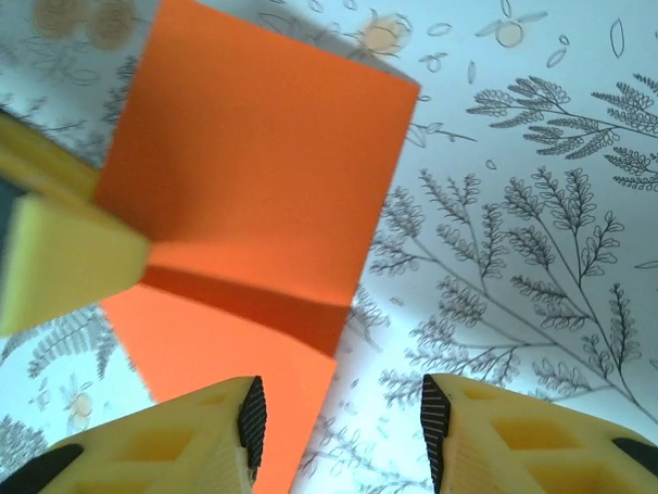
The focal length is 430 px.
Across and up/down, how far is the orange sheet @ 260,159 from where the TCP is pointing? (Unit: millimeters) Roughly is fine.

left by 30 mm, up by 30 mm

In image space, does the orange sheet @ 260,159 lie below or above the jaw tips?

above

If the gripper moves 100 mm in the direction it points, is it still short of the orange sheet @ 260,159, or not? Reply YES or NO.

NO

